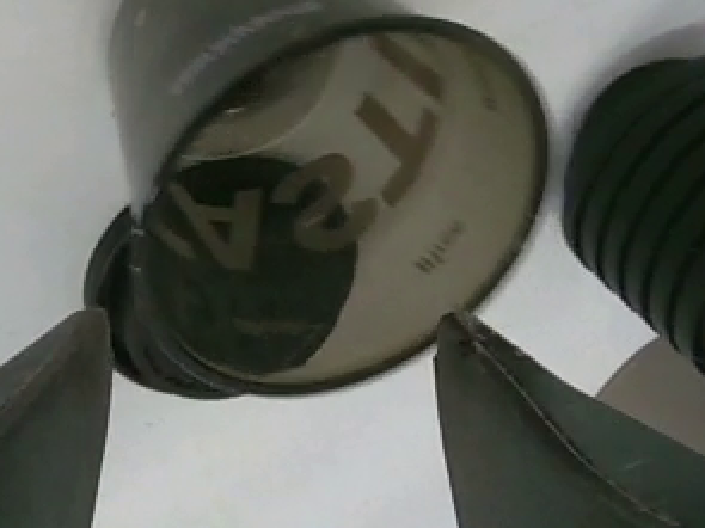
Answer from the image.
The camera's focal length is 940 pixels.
Distance from camera: which is greater, the spot at (593, 316) or the spot at (228, 412)?
=> Farther: the spot at (593, 316)
The spot at (524, 404): less than 200 mm from camera? True or false?
=> True.
Determine whether the spot at (474, 194) or the spot at (135, 510) is closer to the camera.
=> The spot at (474, 194).
Does the spot at (691, 29) fall at a range of less than 470 mm from the camera? True or false?
=> True.
